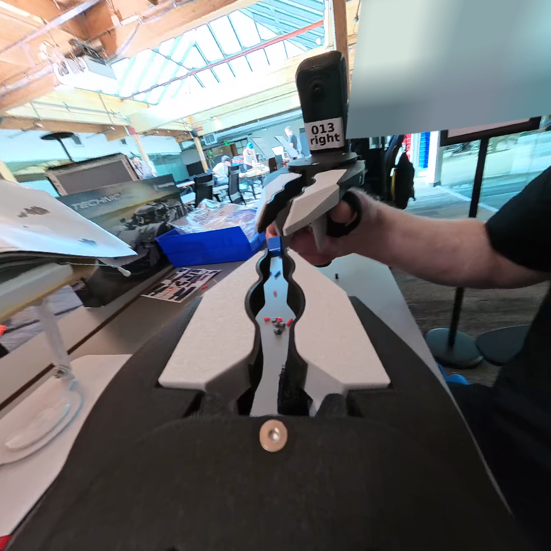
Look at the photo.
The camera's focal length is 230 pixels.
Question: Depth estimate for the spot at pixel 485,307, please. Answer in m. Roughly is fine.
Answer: 1.3 metres

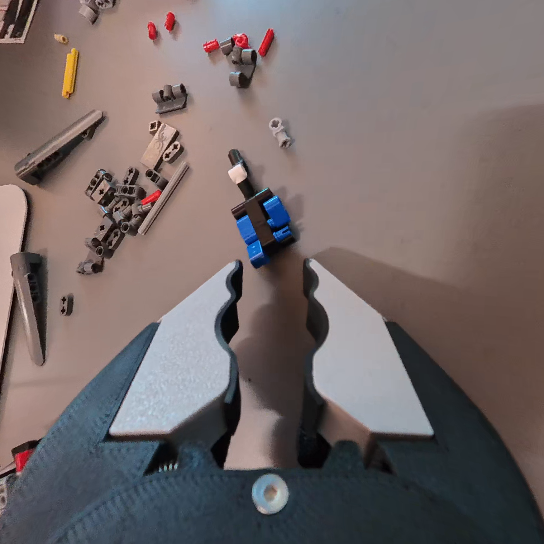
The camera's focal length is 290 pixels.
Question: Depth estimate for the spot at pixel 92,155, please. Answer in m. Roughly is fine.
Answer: 0.2 metres

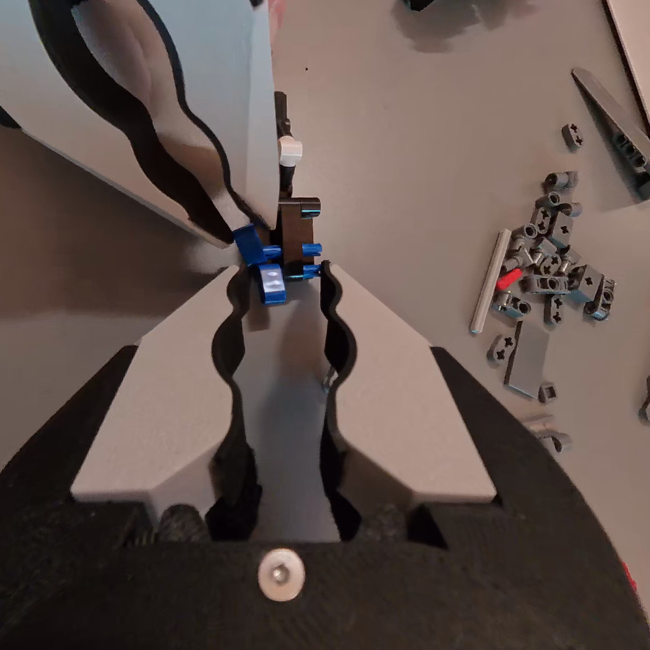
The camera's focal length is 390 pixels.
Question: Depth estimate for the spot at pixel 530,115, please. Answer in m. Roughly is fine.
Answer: 0.2 metres

